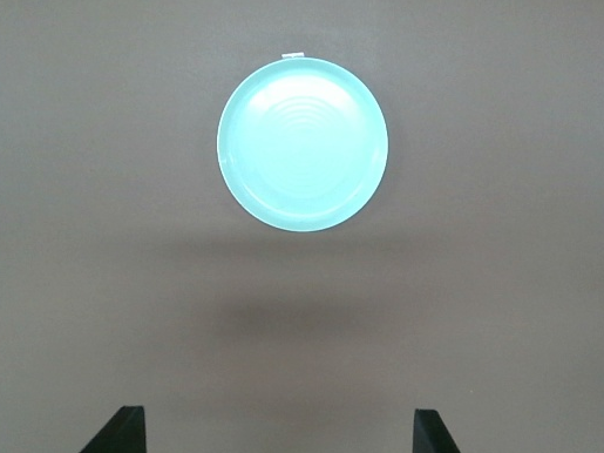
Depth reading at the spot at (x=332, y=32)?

492 millimetres.

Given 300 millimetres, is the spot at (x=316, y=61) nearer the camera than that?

Nope.

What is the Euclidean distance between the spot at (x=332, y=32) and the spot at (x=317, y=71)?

44 millimetres.

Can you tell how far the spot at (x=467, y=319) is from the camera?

551 millimetres.

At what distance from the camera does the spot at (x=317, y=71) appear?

494 millimetres.

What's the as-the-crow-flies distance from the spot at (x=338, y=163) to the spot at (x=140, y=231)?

241 millimetres.

